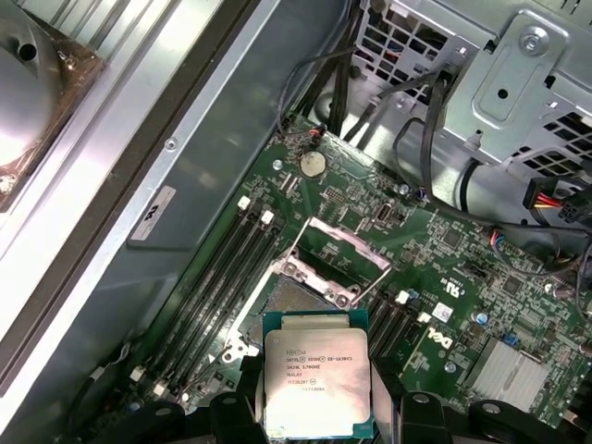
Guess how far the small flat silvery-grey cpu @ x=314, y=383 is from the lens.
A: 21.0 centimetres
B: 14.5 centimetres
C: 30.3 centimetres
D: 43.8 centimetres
B
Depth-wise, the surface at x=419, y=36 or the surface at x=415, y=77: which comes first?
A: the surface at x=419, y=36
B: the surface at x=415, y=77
A
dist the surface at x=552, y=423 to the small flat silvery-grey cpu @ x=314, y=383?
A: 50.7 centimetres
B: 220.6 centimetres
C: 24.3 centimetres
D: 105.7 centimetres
C
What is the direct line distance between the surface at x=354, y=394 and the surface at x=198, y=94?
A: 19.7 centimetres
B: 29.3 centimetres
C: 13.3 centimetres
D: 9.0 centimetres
C
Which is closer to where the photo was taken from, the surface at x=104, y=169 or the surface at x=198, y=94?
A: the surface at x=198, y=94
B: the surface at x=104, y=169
A
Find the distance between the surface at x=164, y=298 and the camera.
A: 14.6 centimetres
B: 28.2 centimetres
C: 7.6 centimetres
B
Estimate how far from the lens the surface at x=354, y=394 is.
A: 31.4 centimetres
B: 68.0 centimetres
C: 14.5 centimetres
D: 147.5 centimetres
C
